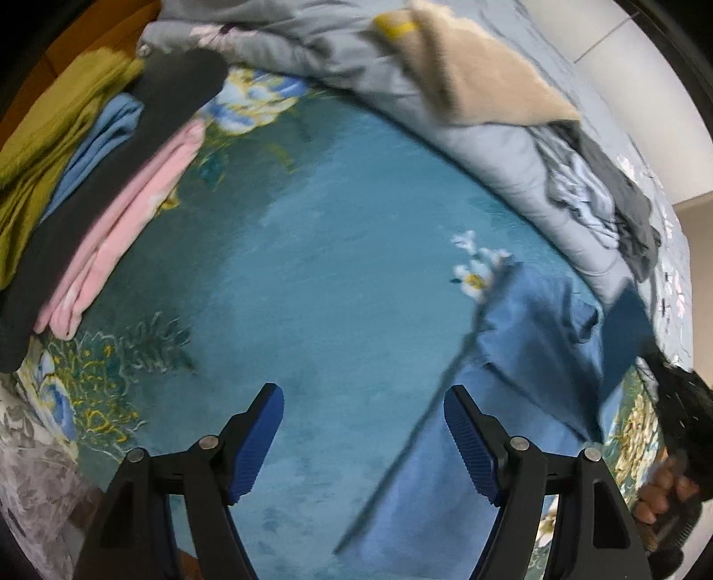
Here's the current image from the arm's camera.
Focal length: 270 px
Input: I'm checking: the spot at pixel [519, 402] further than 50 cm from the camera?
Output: no
